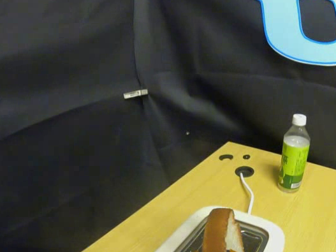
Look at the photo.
camera depth of point (269, 142):
0.661 metres
camera depth of the wooden table at (333, 238):
0.255 metres
camera depth of the white toaster at (264, 232):
0.173 metres
camera depth of point (288, 183):
0.425 metres
camera depth of point (282, 66):
0.537 metres
camera depth of point (64, 179):
0.654 metres
range to point (226, 162):
0.641 metres
point (54, 232) camera depth:
0.608 metres
